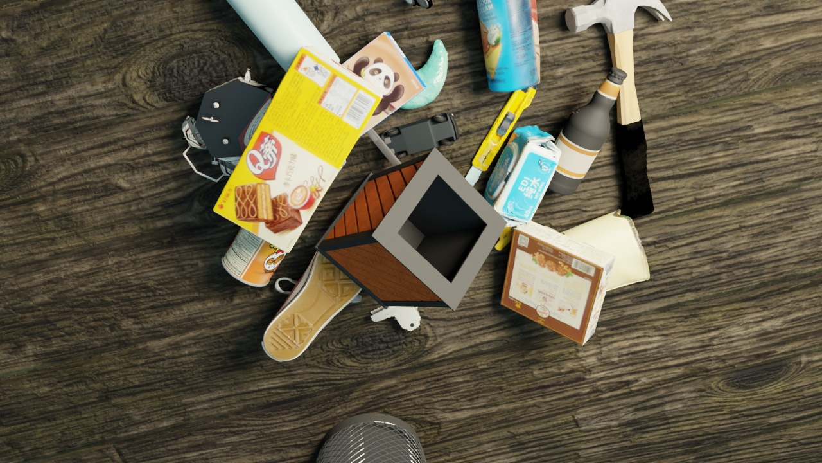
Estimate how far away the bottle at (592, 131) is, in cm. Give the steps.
Edge pixels: (622, 69), (551, 191)
Physical size parallel to the image plane ≈ 19.4 cm
Size in the image = √((622 - 551)² + (191 - 69)²) = 141 px
Focal length ≈ 590 px
Depth = focal length · physical size / size in the image = 590 · 19.4 / 141 = 81.2 cm
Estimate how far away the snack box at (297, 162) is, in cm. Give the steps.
Edge pixels: (344, 67), (252, 232)
Physical size parallel to the image plane ≈ 23.3 cm
Size in the image = √((344 - 252)² + (232 - 67)²) = 189 px
Depth = focal length · physical size / size in the image = 590 · 23.3 / 189 = 72.7 cm
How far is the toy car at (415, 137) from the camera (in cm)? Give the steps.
Edge pixels: (385, 143), (455, 123)
Physical size parallel to the image plane ≈ 10.2 cm
Size in the image = √((455 - 385)² + (143 - 123)²) = 73 px
Depth = focal length · physical size / size in the image = 590 · 10.2 / 73 = 82.4 cm
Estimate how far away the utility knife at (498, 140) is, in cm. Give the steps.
Edge pixels: (532, 86), (468, 183)
Physical size parallel to the image plane ≈ 16.6 cm
Size in the image = √((532 - 468)² + (183 - 86)²) = 116 px
Depth = focal length · physical size / size in the image = 590 · 16.6 / 116 = 84.4 cm
